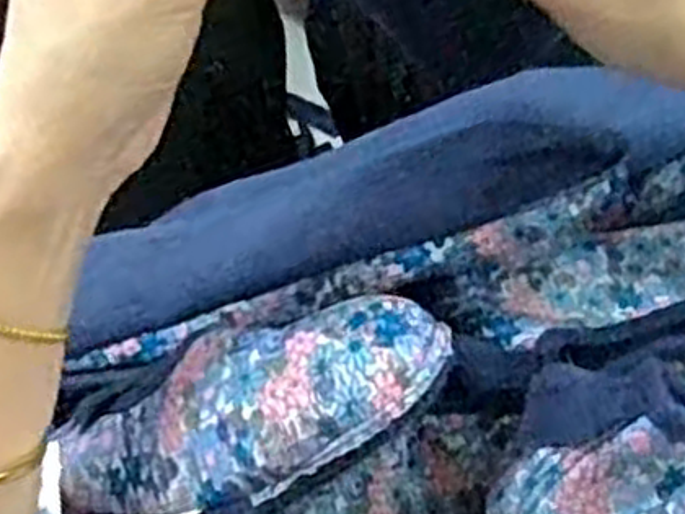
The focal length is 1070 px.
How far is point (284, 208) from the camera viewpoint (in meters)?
0.435

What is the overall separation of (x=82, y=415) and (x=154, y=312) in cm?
4.7

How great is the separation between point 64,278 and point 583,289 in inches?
7.78

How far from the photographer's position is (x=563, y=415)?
1.109ft

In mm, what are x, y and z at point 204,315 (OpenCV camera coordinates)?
(-49, 22, 404)

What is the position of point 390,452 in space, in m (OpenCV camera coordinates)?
(0.018, 0.070, 0.381)

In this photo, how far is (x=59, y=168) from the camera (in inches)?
11.99

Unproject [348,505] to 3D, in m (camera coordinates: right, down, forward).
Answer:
(0.003, 0.086, 0.371)

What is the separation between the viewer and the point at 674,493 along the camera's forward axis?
341mm

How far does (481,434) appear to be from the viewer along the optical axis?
0.402m

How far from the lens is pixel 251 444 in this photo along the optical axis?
327 mm

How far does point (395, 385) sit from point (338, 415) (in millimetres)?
19

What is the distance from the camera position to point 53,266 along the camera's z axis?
32.4cm

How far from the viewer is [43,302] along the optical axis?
327mm

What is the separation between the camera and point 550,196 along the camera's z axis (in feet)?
1.217
